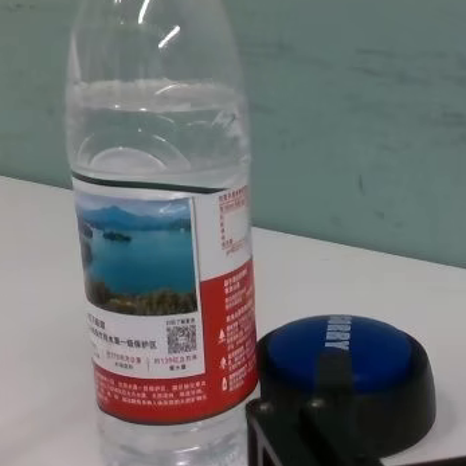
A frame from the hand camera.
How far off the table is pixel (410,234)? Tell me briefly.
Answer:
It's 1.6 cm up.
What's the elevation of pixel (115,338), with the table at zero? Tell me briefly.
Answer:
It's 7.0 cm up.
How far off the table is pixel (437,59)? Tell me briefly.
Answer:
It's 13.6 cm up.
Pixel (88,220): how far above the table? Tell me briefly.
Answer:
Its height is 11.1 cm.
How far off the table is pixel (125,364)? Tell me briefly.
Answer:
Its height is 6.0 cm.
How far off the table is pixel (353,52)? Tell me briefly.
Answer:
It's 13.7 cm up.
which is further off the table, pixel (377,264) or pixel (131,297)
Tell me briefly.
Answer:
It's pixel (131,297).
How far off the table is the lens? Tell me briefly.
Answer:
The camera is at 19.3 cm.
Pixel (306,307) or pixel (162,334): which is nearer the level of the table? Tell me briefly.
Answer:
Pixel (306,307) is lower.
